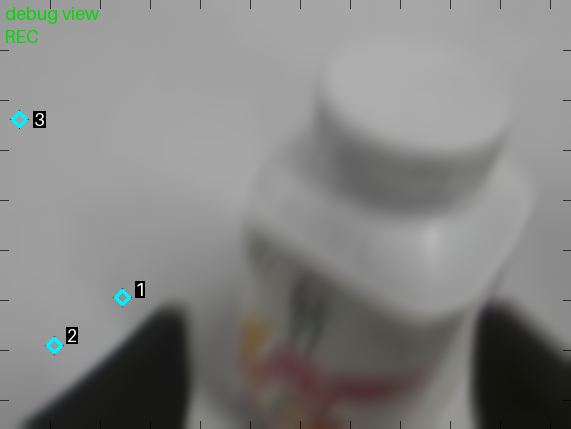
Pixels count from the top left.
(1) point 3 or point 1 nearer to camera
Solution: point 1
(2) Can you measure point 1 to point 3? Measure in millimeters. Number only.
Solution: 117
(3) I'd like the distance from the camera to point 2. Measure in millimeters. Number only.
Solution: 247
